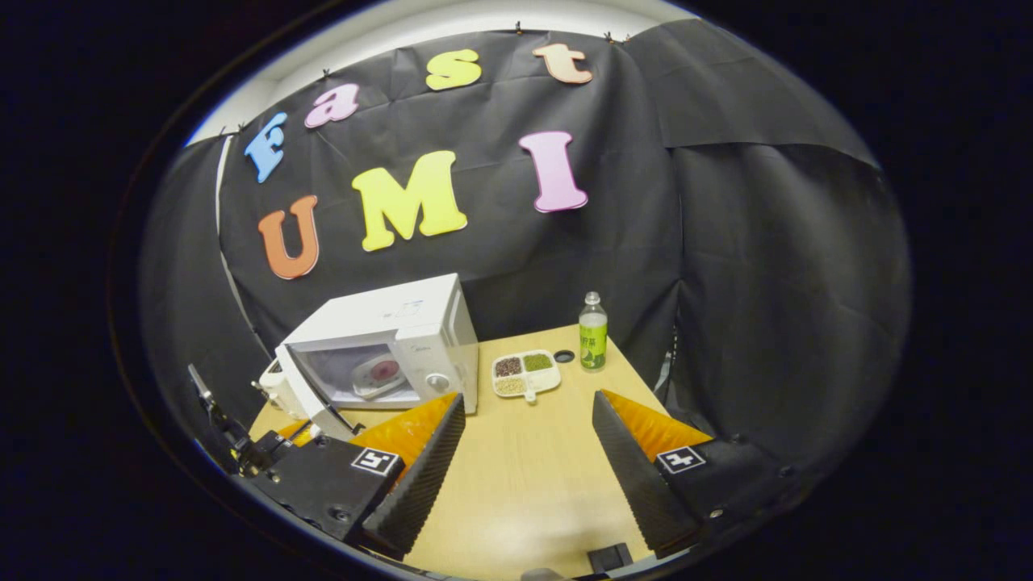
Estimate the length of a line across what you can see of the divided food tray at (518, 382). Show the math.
Physical size ~ 16.3 cm
Edge pixels: (492, 382), (559, 372)
Apparent size = sqrt((559 - 492)**2 + (382 - 372)**2) = 68 px
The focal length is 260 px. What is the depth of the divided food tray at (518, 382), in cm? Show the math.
Distance = focal length * physical size / apparent size = 260 * 16.3 / 68 = 62.3 cm
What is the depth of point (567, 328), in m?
0.798
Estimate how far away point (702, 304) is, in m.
0.775
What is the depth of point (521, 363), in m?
0.643
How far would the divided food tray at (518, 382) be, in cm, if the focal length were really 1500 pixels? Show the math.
Distance = focal length * physical size / apparent size = 1500 * 16.3 / 68 = 359.6 cm
